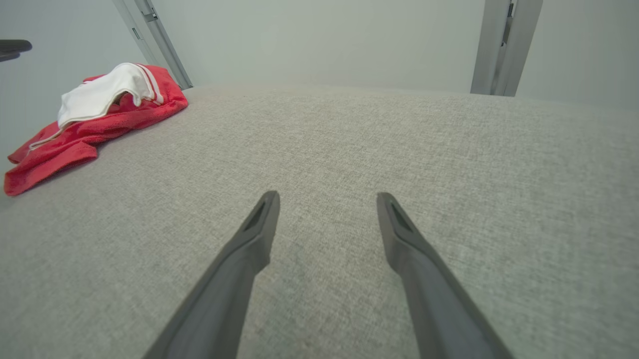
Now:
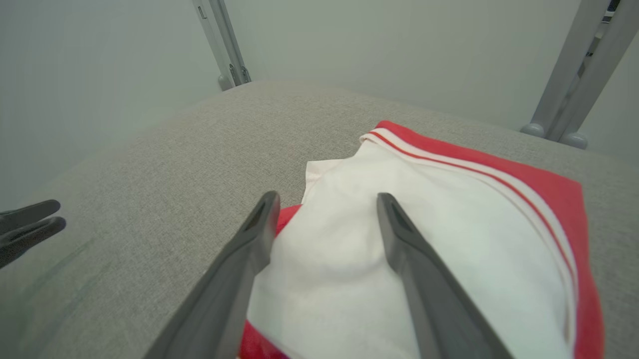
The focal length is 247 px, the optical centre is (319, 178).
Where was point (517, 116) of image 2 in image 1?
[460, 85]
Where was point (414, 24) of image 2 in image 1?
[345, 11]
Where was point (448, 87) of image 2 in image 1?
[389, 69]
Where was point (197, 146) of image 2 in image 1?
[107, 151]
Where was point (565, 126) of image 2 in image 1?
[505, 85]
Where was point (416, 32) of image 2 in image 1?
[349, 19]
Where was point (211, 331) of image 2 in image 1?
on the gripper
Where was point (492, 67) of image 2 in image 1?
[426, 40]
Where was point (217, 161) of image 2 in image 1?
[123, 160]
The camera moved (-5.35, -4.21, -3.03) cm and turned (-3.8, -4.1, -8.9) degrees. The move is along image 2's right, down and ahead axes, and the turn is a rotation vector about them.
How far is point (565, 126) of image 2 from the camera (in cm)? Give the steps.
Match in image 1: (505, 85)
Lens distortion: too large to triangulate
Estimated depth ≈ 43.3 cm
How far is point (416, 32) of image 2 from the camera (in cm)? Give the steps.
Match in image 1: (349, 19)
Lens distortion: small
With the camera's turn undone = (349, 19) rotated by (3.8, 4.1, 8.9) degrees = (396, 1)
Disparity in y = 1 − 32 = -31 px
Pixels from centre = 1 − 178 = -177 px
Depth = (focal length × move down − pixels from centre × move ahead) / disparity = (247 × (-4.21) − (-177) × (-3.03)) / (-31) = (-1039.87 − 536.31) / (-31) = -1576.18 / (-31) = 50.8 cm
